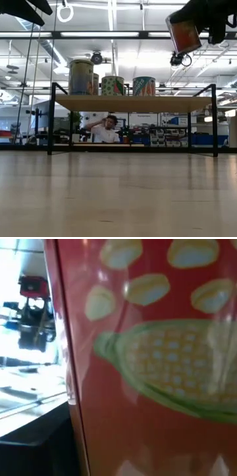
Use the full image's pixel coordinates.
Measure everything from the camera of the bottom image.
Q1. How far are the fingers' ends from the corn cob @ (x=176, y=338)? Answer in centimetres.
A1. 5.7 cm

